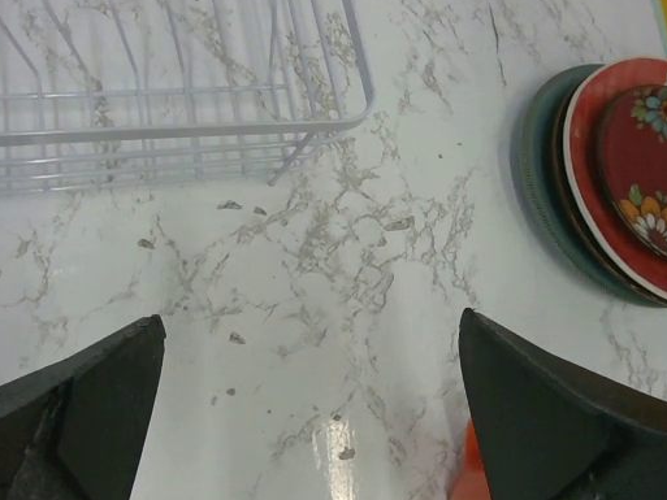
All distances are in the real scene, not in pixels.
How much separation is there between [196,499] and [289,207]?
0.650 ft

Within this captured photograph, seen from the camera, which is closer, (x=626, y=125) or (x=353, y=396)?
(x=353, y=396)

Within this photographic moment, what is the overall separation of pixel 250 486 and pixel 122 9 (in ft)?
1.13

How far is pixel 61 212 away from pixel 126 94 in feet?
0.31

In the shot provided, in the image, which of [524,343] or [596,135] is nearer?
[524,343]

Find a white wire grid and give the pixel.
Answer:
(126, 81)

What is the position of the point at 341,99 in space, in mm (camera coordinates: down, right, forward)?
(-117, 6, 399)

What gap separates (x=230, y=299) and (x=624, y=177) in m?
0.32

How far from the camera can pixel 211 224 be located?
13.56 inches

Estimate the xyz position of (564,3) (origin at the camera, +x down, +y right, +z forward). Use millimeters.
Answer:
(-240, 225, 506)

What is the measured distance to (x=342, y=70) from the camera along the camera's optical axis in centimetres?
41.0

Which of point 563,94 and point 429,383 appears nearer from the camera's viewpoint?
point 429,383

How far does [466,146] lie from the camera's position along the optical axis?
1.390 ft

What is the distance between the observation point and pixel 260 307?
13.31 inches

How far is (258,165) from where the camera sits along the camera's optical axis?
36.7 cm

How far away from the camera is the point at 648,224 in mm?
402

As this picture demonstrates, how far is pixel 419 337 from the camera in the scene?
365mm

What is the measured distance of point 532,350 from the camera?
0.11 m
